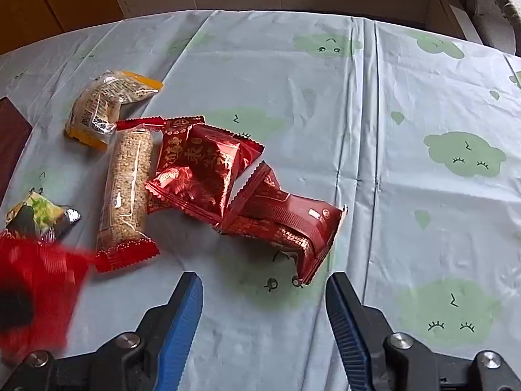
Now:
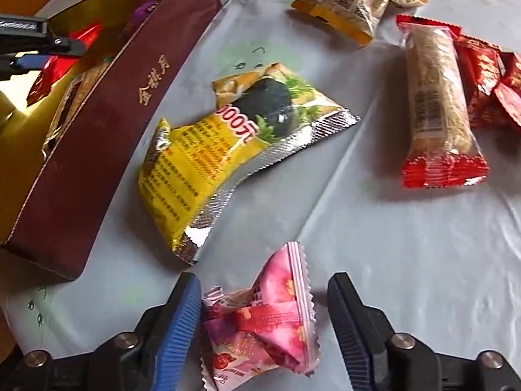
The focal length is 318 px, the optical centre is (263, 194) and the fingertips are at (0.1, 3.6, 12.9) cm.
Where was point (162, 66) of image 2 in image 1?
out of view
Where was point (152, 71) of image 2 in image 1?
out of view
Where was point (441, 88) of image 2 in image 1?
[113, 193]
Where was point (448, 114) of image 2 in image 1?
[111, 215]
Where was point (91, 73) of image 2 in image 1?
out of view
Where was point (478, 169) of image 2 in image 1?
[147, 248]
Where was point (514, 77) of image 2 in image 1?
[188, 152]
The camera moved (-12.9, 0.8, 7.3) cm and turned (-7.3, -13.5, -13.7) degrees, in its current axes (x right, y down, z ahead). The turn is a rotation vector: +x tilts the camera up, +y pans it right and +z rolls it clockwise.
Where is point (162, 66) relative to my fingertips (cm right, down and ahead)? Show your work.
Match in image 1: out of view, so can't triangulate
Estimated depth ~ 19.9 cm
Right of the camera ~ -7.0 cm
Down from the camera ~ -8.8 cm
From the fingertips = (right, down, depth) - fingertips = (-7.0, -8.8, 19.9) - (0.1, 3.6, 12.9) = (-7.1, -12.4, 7.0) cm
Between the fingers? no
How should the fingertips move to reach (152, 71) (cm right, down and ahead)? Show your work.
Match in image 1: out of view, so can't triangulate
Estimated depth ~ 19.0 cm
Right of the camera ~ -7.3 cm
Down from the camera ~ -8.1 cm
From the fingertips = (right, down, depth) - fingertips = (-7.3, -8.1, 19.0) - (0.1, 3.6, 12.9) = (-7.4, -11.7, 6.1) cm
Between the fingers? no
